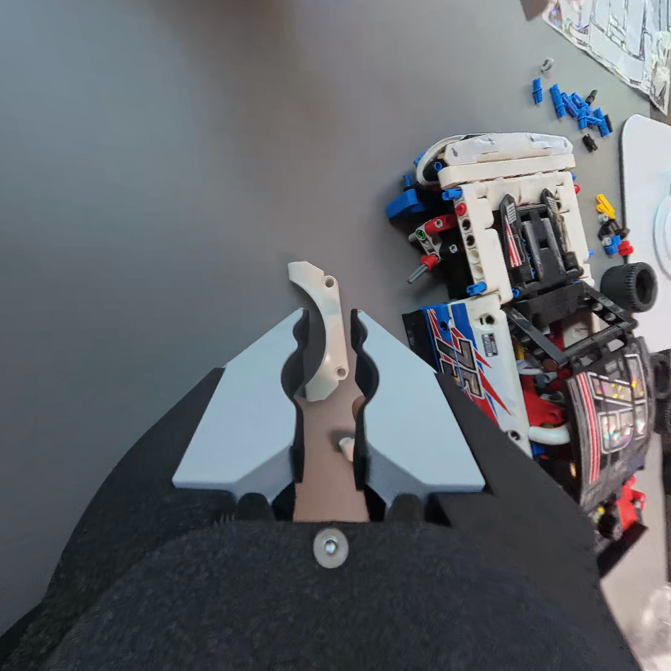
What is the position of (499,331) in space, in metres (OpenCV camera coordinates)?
(0.083, -0.002, 0.151)

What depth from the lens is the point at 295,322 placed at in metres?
0.120

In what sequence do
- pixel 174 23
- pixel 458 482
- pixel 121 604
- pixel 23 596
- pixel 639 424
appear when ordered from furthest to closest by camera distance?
pixel 639 424 > pixel 174 23 > pixel 23 596 > pixel 458 482 > pixel 121 604

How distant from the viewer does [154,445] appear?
69 millimetres

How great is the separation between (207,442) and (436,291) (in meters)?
0.167

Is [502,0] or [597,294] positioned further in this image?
[502,0]

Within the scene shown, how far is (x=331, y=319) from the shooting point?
15.5 centimetres

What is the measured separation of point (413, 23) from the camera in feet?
0.616

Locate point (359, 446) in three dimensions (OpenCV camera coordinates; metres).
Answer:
(0.006, 0.028, 0.074)

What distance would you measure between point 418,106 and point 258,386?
20.3 cm

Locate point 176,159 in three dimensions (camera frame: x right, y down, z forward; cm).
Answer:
(-7.3, -8.0, 13.5)

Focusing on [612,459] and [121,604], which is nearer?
[121,604]

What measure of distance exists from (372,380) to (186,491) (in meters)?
0.058

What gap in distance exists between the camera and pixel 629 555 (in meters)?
0.282

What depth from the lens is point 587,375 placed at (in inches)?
5.59

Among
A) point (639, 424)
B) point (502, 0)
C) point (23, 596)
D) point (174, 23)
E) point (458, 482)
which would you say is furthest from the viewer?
point (502, 0)

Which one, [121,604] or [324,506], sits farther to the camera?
[324,506]

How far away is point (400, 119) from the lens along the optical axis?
0.184 meters

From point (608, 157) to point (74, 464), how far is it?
17.37 inches

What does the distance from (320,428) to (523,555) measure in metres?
0.119

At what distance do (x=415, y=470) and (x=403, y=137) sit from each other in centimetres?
19.5

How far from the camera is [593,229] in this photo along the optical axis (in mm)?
264

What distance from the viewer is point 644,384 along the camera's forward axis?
0.524 feet
